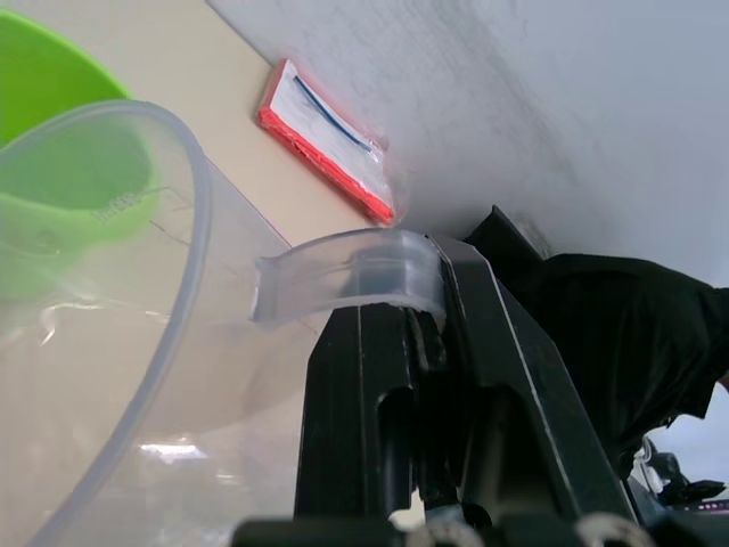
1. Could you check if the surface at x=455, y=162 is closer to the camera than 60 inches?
yep
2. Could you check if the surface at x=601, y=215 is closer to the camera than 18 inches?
nope
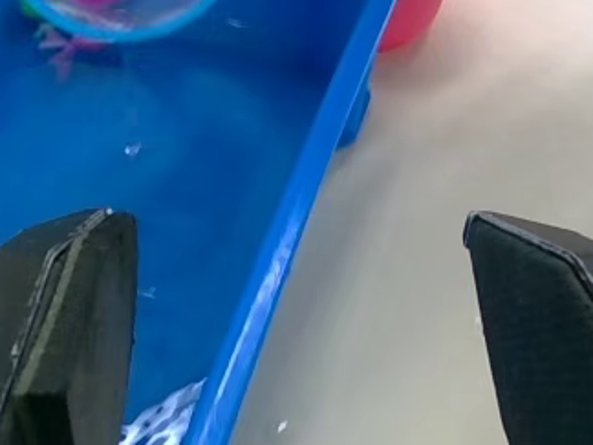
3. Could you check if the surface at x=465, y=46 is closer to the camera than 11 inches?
nope
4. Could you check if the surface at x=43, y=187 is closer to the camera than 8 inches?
nope
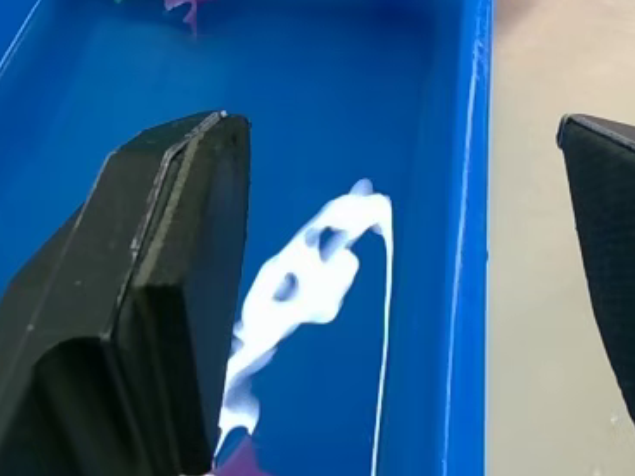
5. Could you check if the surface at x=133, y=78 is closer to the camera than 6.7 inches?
nope
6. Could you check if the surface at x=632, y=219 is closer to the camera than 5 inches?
yep
